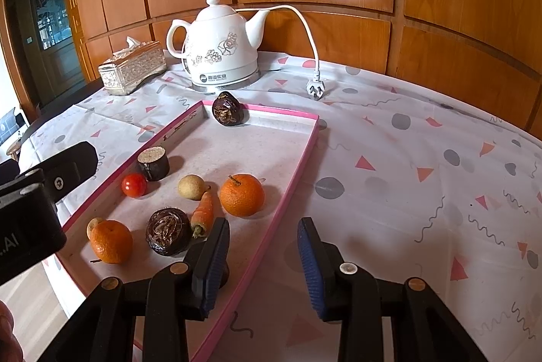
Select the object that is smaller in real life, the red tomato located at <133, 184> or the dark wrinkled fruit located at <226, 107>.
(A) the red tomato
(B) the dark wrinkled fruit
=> A
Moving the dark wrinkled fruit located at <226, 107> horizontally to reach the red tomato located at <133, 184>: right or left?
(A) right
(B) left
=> B
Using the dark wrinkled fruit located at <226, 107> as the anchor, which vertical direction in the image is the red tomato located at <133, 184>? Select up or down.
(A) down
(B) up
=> A
